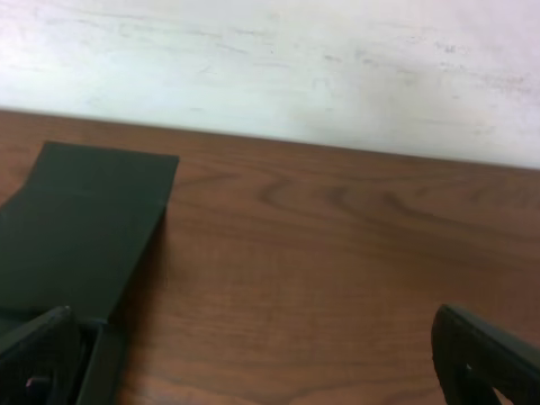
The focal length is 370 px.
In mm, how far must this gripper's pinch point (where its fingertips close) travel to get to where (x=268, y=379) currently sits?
333

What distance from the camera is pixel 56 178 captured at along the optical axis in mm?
484

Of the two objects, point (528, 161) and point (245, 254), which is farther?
point (528, 161)

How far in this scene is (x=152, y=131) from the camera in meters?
0.535

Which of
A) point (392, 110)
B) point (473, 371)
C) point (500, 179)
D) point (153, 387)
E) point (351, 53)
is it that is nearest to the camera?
point (473, 371)

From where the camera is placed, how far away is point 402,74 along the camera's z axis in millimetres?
451

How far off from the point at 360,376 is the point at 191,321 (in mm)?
194

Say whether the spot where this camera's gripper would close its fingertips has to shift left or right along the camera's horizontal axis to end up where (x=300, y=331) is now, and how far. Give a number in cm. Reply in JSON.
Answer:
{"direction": "right", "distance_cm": 4.0}

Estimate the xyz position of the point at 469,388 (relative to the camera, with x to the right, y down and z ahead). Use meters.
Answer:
(0.044, 0.041, 0.082)

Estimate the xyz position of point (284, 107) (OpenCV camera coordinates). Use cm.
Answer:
(1.9, -13.2, 50.8)

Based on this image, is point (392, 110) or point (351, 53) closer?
point (351, 53)

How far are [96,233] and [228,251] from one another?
15.9 cm

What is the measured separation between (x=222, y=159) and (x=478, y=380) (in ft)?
1.519

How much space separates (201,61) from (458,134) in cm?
36.2

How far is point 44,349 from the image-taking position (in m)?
0.079

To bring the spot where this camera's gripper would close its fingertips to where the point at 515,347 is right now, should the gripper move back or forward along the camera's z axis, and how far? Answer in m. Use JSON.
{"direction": "back", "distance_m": 0.022}

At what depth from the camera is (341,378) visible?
1.295 ft

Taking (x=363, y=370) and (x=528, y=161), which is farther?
(x=528, y=161)

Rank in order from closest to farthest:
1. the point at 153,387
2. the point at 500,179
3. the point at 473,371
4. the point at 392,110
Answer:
the point at 473,371 → the point at 153,387 → the point at 392,110 → the point at 500,179

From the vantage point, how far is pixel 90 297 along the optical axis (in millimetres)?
347

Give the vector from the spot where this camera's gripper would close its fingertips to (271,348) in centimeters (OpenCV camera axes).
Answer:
(0.7, 12.6, 30.9)

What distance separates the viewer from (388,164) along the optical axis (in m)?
0.528

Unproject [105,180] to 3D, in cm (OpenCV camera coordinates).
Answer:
(-22.6, -3.0, 48.8)

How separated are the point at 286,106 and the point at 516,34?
0.267 metres

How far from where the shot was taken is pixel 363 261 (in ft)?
1.502

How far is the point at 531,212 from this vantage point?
0.507 m

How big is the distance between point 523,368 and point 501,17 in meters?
0.435
